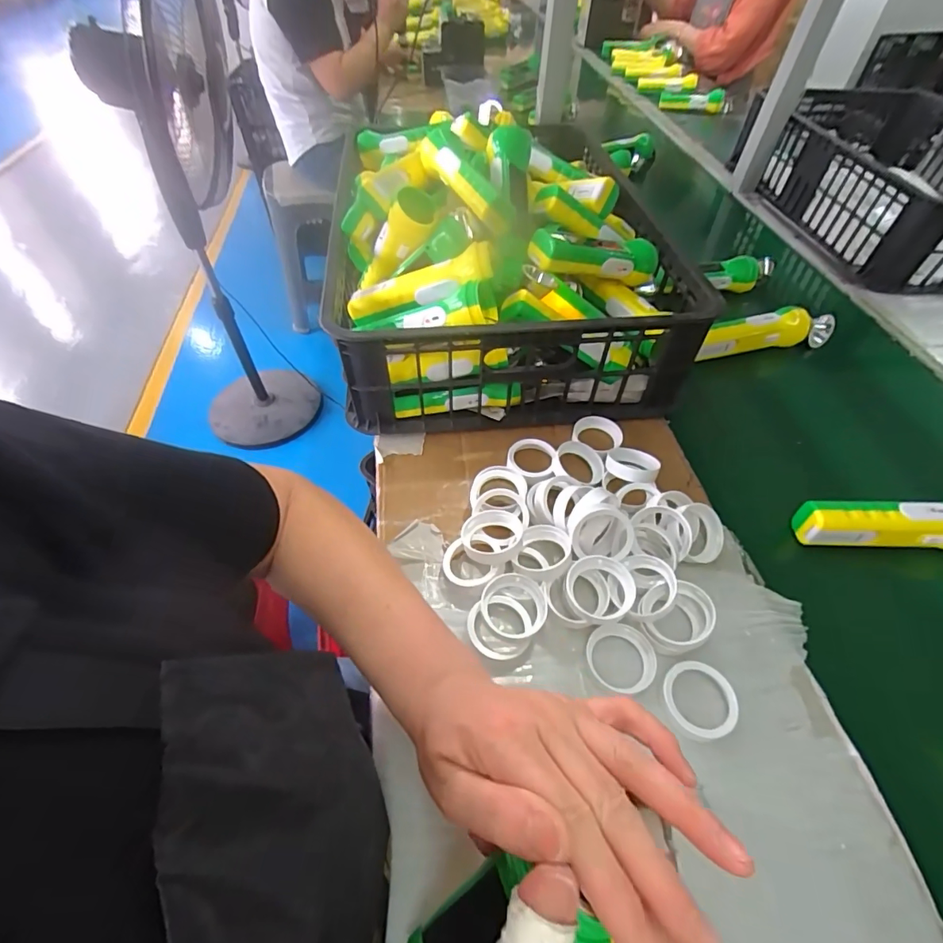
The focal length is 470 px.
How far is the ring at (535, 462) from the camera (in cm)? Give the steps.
Edges: (506, 459), (556, 459)
Physical size: about 5.4 cm
Size in the image = 556 - 506 = 50 px
Distance = focal length * physical size / size in the image = 470 * 5.4 / 50 = 50.8 cm
